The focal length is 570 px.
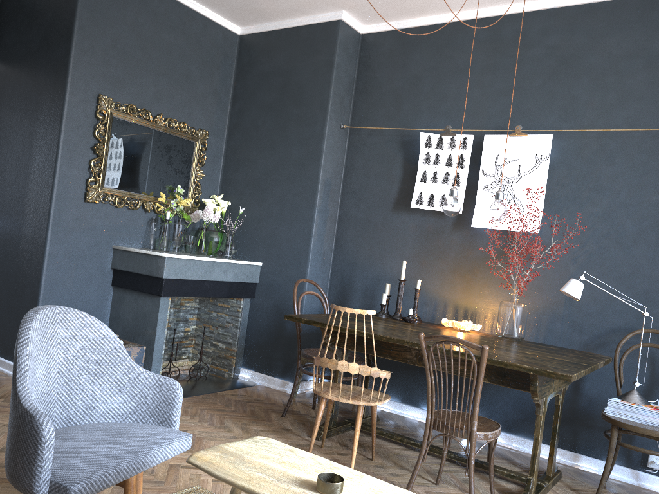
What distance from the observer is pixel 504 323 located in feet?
11.6

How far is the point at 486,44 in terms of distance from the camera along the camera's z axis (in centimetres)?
409

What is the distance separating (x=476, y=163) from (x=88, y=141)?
275cm

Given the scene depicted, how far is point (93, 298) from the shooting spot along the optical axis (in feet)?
13.7

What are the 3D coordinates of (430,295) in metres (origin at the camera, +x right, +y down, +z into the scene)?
(0.74, 0.29, 4.19)

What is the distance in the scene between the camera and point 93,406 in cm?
202

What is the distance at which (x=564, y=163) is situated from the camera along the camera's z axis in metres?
3.72

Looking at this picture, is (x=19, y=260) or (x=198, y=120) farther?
(x=198, y=120)

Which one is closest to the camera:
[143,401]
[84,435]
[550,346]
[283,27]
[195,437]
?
[84,435]

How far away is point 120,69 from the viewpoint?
4.17 metres

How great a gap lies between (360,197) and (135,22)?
2135 millimetres

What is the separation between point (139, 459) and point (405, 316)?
279 cm

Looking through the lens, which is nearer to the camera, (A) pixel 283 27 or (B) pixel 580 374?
(B) pixel 580 374

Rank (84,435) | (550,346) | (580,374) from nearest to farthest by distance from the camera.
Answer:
(84,435)
(580,374)
(550,346)

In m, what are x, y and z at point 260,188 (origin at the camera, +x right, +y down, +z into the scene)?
(-0.58, -0.57, 4.81)

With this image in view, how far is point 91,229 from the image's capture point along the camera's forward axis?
4.11 metres

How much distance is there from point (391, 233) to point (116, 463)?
3.04 metres

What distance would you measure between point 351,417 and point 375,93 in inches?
99.1

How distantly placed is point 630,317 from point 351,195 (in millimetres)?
2209

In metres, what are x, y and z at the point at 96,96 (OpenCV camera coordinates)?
(-1.65, -1.13, 4.04)

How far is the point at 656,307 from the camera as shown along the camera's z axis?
3370 mm

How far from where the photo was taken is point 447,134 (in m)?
4.09
